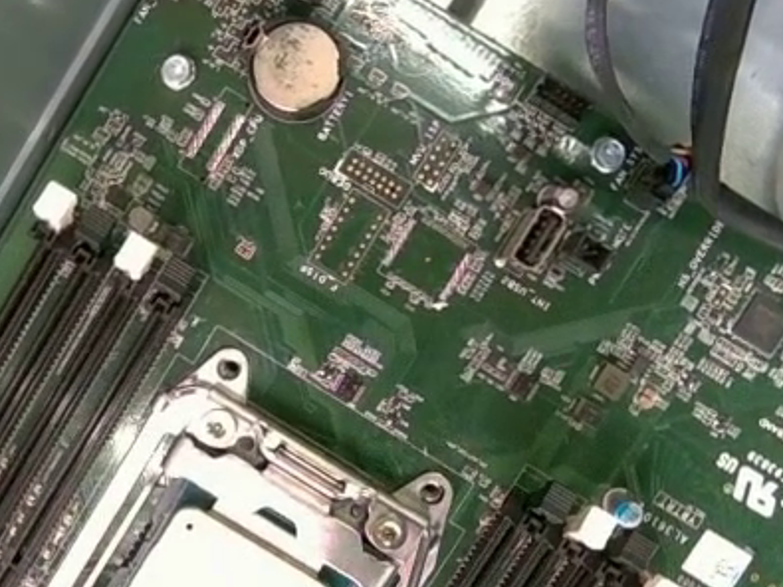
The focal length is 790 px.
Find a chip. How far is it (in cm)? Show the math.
Location: (768, 320)
Opposite edges: (749, 346), (780, 300)
Apparent span = sqrt((780 - 749)**2 + (346 - 300)**2) = 55 px
Physical span ~ 1.3 cm
Distance from the camera = focal length * physical span / apparent span = 790 * 1.3 / 55 = 18.7 cm
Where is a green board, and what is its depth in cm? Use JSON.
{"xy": [349, 231], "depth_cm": 18.2}
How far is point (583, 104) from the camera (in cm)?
17.5
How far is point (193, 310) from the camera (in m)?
0.185
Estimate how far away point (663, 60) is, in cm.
19.1
